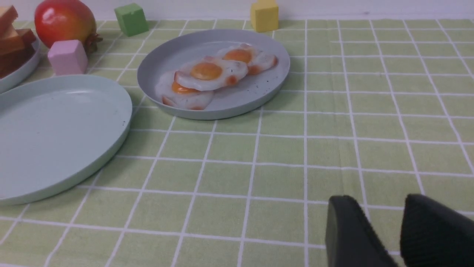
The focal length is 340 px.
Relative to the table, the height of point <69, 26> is 4.9 centimeters.
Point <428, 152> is 0.0 centimeters above the table.
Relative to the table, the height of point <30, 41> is 2.1 centimeters.
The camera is 23.4 centimeters above the table.
